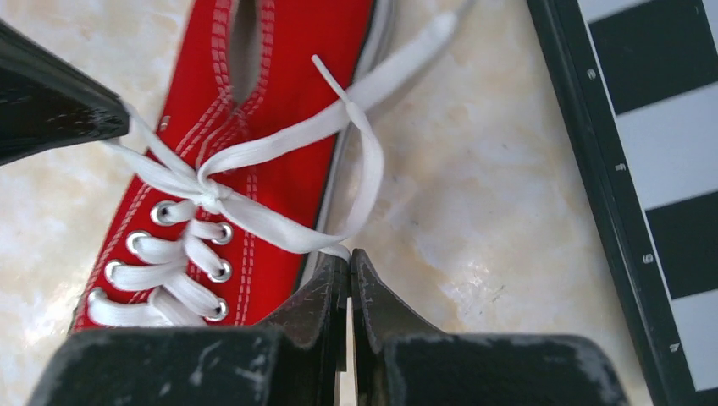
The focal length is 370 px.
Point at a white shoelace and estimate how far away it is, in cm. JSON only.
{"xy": [183, 304], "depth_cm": 15.0}
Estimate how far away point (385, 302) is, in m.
0.09
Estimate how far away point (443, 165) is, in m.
0.16
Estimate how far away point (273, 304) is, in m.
0.16
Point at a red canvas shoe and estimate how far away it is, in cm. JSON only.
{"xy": [212, 236], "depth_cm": 14.6}
